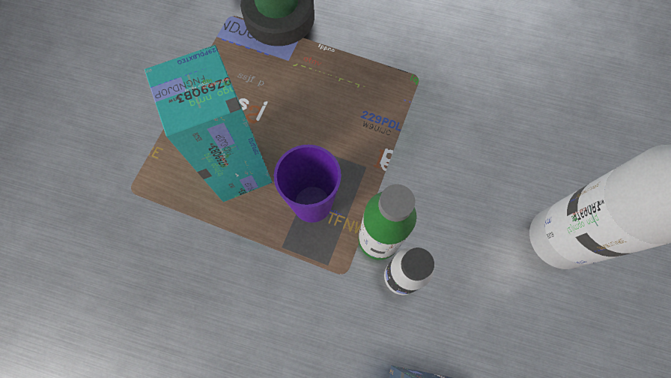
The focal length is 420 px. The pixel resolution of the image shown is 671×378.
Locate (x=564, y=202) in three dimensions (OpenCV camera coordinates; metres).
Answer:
(0.243, 0.014, 0.445)

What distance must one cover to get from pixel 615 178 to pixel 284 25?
1.400 ft

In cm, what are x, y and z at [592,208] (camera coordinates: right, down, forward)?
(23.6, 1.8, 38.4)

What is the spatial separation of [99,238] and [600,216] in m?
0.541

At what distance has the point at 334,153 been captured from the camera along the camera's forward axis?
1.779 ft

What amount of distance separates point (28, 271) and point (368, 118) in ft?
1.488

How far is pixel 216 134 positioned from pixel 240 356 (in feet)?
0.827

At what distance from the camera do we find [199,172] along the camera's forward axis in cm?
42.5

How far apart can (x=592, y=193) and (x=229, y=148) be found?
34.5 centimetres

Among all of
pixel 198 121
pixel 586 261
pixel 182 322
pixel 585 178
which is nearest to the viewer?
pixel 198 121

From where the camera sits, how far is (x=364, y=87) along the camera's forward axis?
0.574 m

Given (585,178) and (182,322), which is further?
(585,178)

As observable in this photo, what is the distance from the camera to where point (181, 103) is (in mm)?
354

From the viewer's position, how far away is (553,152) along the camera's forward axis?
54.5 cm

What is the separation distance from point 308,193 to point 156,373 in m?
0.262

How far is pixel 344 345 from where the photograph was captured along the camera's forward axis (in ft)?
1.539

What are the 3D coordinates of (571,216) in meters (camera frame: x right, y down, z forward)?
(0.236, 0.027, 0.420)

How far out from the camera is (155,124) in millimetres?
557

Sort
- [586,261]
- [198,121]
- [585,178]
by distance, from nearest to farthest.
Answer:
[198,121], [586,261], [585,178]

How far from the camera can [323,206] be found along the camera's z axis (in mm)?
431

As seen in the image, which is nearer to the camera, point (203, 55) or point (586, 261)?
point (203, 55)

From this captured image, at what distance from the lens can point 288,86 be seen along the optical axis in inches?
22.60
